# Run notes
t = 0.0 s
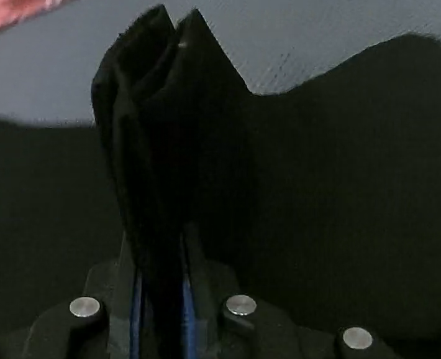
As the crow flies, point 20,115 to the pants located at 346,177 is 0.330 meters.
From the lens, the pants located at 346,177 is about 0.183 meters away.
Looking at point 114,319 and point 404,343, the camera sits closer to point 114,319.
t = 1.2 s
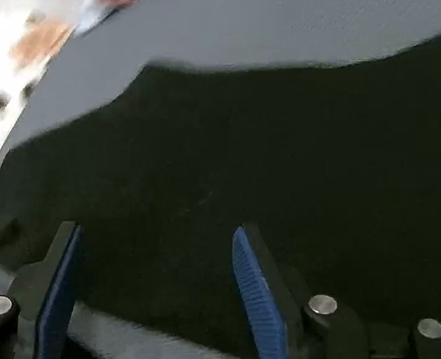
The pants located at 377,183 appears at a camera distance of 0.180 meters.
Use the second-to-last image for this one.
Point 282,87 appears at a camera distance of 0.229 meters.
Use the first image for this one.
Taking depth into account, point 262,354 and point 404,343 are 0.099 meters apart.
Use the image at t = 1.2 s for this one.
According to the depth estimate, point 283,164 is 0.225 meters from the camera.
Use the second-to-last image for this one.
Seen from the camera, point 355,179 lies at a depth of 0.180 meters.
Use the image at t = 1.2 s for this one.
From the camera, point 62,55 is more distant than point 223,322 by 0.578 meters.
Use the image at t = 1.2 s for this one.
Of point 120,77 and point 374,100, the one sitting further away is point 120,77.
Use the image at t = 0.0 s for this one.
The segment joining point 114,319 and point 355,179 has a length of 0.138 meters.
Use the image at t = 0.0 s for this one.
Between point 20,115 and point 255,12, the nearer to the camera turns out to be point 255,12.
